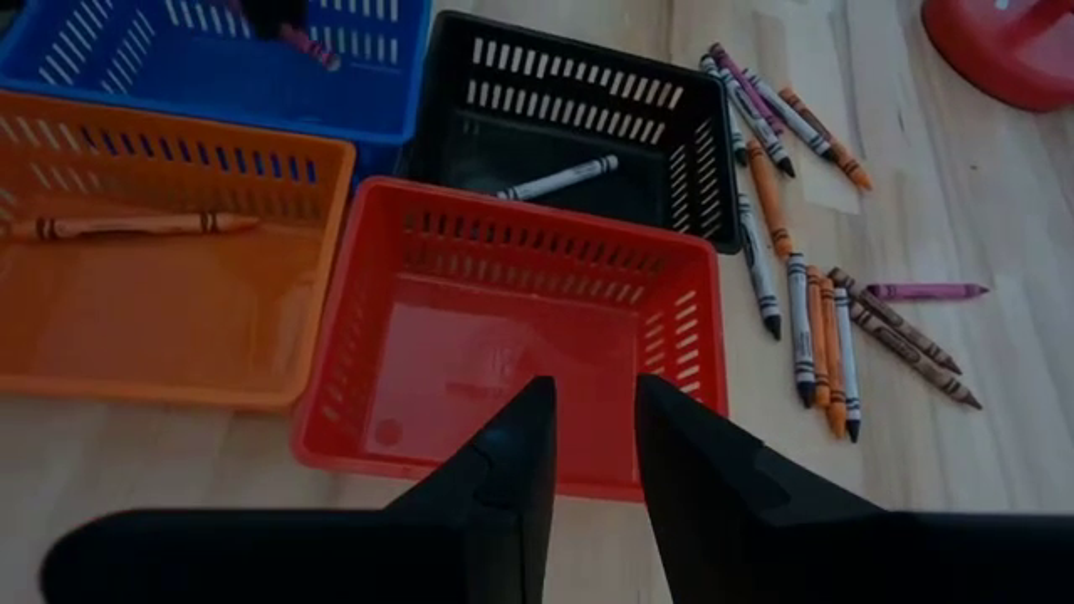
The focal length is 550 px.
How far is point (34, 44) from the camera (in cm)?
21.2
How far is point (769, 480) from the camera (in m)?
0.064
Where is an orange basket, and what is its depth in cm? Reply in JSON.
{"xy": [173, 319], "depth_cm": 22.8}
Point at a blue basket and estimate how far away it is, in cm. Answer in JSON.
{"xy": [158, 56], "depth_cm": 27.8}
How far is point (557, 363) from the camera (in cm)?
25.9
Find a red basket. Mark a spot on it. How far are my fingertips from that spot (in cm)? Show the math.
Where the fingertips would meet: at (595, 397), depth ~ 10.9 cm
Red basket: at (494, 292), depth ~ 26.7 cm
Forward = object depth - fingertip depth = 26.7 - 10.9 = 15.8 cm
Right of the fingertips ~ -3.4 cm
Down from the fingertips ~ -2.4 cm
Straight-line distance = sqrt(forward**2 + right**2 + down**2) = sqrt(15.8**2 + (-3.4)**2 + (-2.4)**2) = 16.3 cm
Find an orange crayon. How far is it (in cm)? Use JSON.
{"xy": [759, 161], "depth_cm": 34.2}
